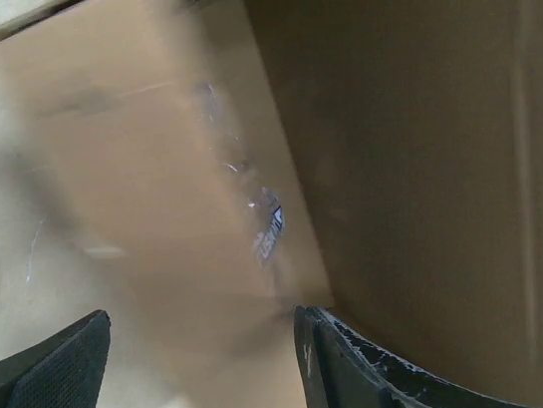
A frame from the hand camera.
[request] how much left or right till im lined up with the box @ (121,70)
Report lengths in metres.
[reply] Something like 0.022 m left.
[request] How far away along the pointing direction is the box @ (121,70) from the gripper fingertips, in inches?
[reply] That'd be 1.2 in.
